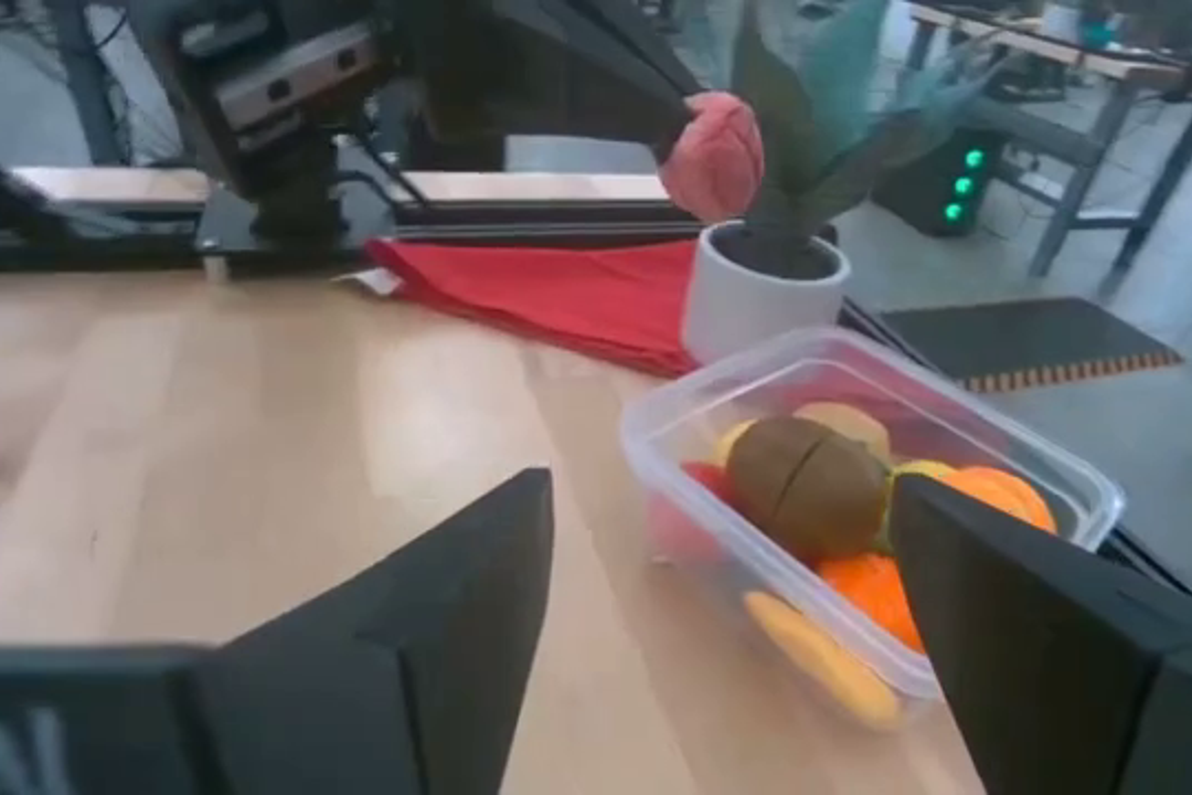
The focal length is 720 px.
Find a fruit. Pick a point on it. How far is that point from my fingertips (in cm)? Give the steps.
Where the fingertips would meet: pixel (722, 511), depth ≈ 10.9 cm
Fruit: pixel (824, 661), depth ≈ 26.7 cm
Ahead = object depth − fingertip depth = 26.7 − 10.9 = 15.8 cm
Right of the fingertips ≈ 5.4 cm
Down from the fingertips ≈ 8.3 cm
Straight-line distance = √(ahead² + right² + down²) = √(15.8² + 5.4² + 8.3²) = 18.6 cm
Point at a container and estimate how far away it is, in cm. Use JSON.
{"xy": [815, 365], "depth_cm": 39.1}
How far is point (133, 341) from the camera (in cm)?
40.6
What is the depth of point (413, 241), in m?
0.521
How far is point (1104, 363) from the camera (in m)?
2.416
